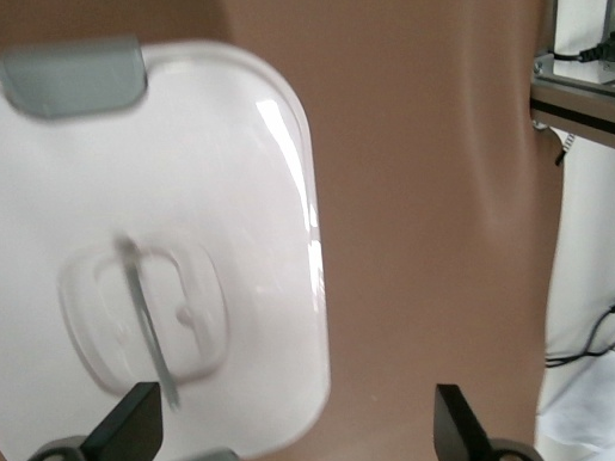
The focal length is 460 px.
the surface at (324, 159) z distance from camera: 46 centimeters
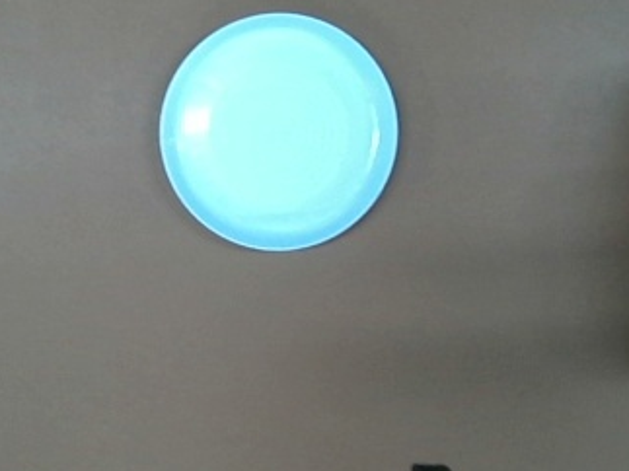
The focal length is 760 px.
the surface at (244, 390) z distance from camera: 63 centimeters
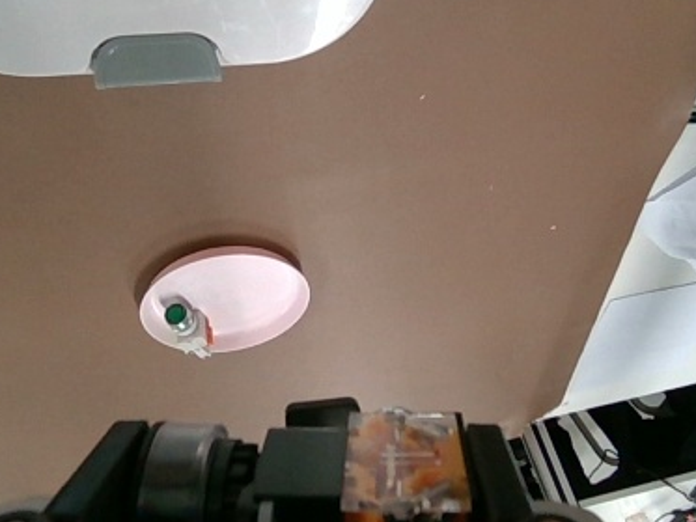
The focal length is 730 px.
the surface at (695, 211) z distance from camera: 90 centimeters
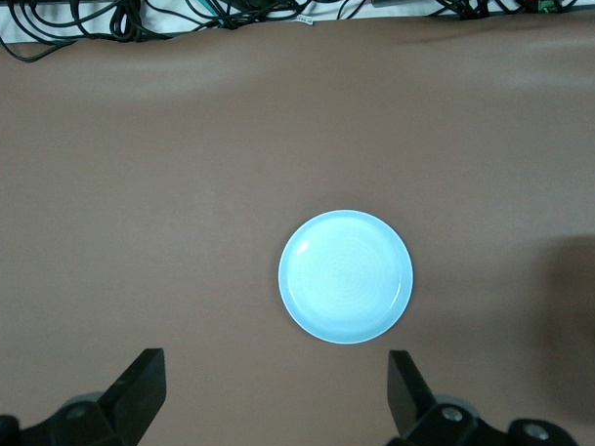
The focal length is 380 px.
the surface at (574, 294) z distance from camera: 52 centimeters
